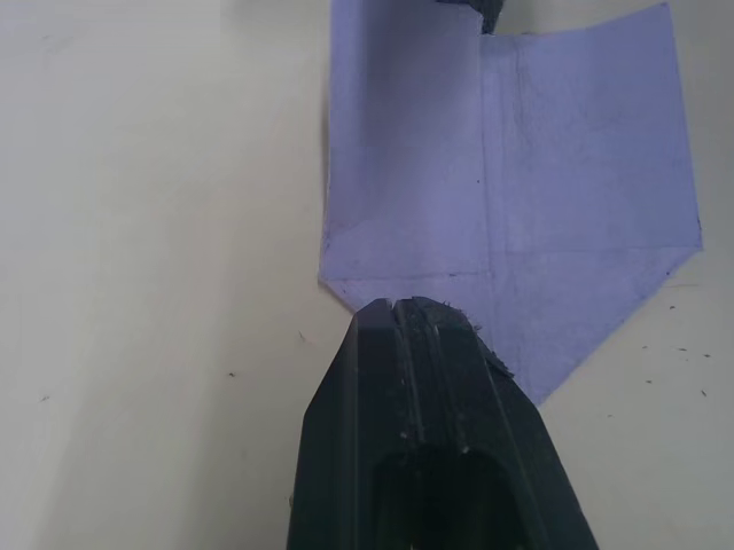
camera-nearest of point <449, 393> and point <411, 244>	Point <449, 393>
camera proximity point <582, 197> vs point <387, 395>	Point <387, 395>
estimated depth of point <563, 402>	9.3 cm
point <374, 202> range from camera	10.9 cm
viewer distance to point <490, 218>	10.5 cm
